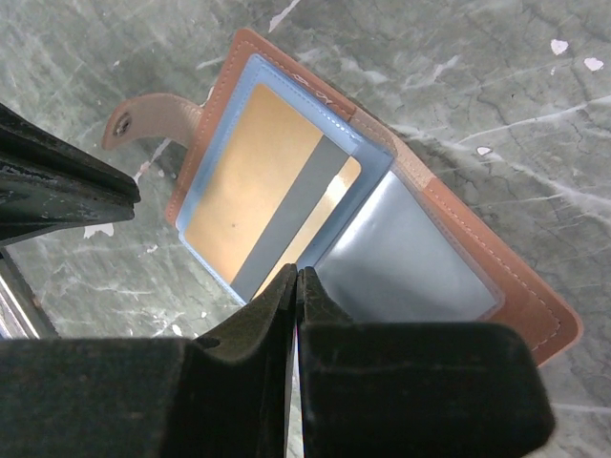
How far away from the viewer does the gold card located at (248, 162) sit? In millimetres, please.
157 mm
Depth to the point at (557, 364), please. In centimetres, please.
13.5 cm
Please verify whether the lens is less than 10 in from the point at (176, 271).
yes
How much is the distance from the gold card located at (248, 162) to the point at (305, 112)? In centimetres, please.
3.4 cm
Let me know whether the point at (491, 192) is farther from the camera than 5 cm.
yes
